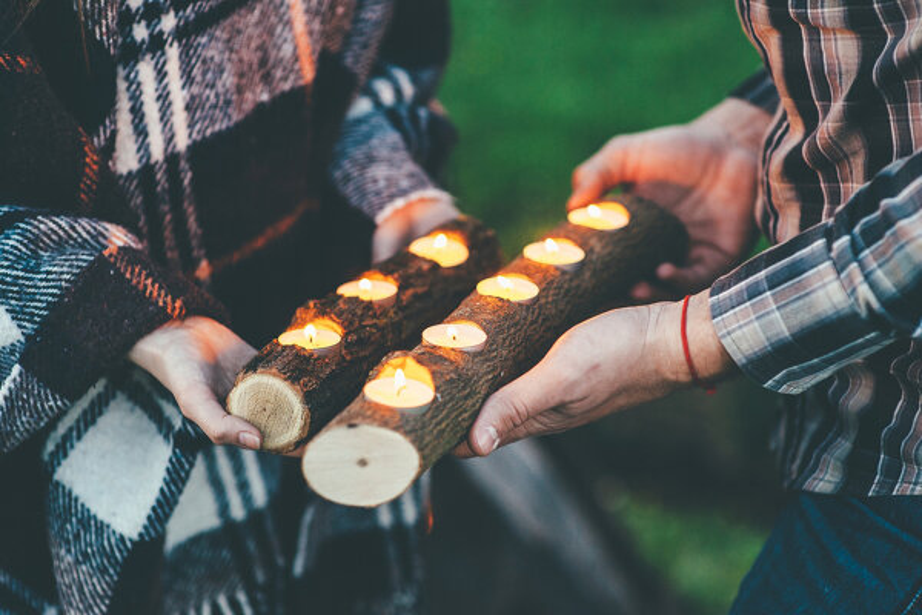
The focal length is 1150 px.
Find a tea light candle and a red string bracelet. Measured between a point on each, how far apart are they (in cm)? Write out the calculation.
Tea light candle: pixel (400, 392), depth ≈ 60.0 cm
Red string bracelet: pixel (689, 352), depth ≈ 63.8 cm
Difference in the image plane ≈ 15.9 cm
Depth difference = 63.8 − 60.0 = 3.8 cm
Distance = √(difference in the image plane² + depth difference²) = √(15.9² + 3.8²) = 16.3 cm
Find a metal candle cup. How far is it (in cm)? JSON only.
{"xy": [601, 216], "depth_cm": 80.7}
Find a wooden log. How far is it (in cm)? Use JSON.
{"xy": [472, 377], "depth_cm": 62.8}
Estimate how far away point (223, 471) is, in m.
0.726
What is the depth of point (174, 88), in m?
0.673
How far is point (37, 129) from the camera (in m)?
0.605
